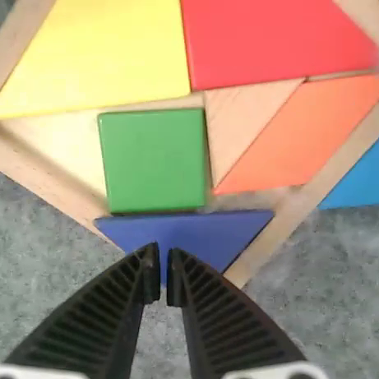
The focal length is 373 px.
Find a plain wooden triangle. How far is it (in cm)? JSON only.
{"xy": [241, 123], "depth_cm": 12.9}
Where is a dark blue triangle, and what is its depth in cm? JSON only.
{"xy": [201, 234], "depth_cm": 13.8}
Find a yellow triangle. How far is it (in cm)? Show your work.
Location: (102, 57)
Edge pixels: (18, 62), (183, 41)
Apparent size = sqrt((183 - 18)^2 + (62 - 41)^2) = 166 px
Real size ≈ 5.3 cm
Distance = focal length * real size / apparent size = 373 * 5.3 / 166 = 11.9 cm
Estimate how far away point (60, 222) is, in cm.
14.4
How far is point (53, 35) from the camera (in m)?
0.118
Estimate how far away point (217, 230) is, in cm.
13.8
